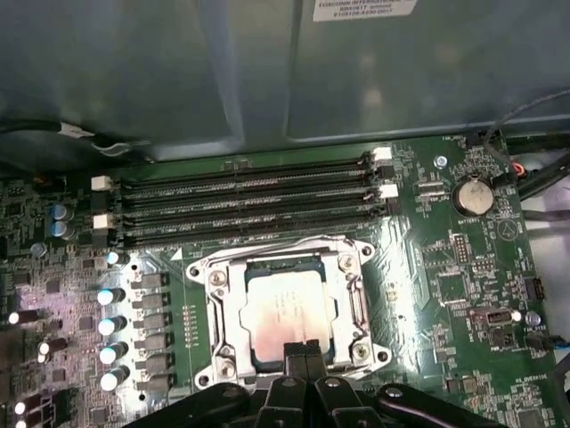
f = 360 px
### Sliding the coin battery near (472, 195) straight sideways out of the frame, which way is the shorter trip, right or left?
Right

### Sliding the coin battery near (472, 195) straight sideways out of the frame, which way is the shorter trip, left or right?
Right

